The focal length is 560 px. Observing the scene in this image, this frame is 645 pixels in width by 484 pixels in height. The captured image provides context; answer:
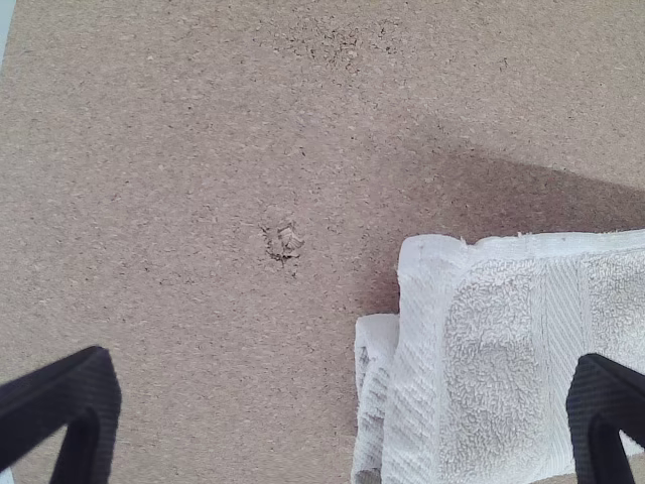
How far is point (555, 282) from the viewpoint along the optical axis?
17.7cm

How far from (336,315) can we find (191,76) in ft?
0.32

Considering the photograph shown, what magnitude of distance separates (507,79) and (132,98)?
0.444ft

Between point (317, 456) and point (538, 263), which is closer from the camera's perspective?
point (538, 263)

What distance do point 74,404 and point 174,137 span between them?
0.395 ft

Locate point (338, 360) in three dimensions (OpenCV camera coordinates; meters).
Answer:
(-0.003, 0.040, 0.202)

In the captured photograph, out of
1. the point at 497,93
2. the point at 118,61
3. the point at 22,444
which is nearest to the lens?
the point at 22,444

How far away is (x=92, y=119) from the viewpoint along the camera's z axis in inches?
6.75

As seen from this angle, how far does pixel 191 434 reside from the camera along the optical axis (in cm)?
19.9

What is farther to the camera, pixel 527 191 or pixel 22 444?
pixel 527 191

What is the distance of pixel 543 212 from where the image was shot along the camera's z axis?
0.20 metres

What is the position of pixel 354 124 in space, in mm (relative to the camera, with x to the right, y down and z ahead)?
(2, -43, 186)

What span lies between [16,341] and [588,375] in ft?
0.65

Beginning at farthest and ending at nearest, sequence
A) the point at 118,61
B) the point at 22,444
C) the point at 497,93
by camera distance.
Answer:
the point at 497,93 > the point at 118,61 > the point at 22,444

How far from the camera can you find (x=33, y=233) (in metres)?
0.17

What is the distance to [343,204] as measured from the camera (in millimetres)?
191

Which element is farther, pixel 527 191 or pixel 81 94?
pixel 527 191

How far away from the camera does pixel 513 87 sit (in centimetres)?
19.2

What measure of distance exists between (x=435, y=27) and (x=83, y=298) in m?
0.16

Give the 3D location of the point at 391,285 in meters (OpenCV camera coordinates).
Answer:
(0.016, 0.012, 0.199)

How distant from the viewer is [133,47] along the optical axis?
169 millimetres

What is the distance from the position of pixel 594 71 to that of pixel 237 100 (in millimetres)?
141

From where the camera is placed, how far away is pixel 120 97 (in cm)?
17.2
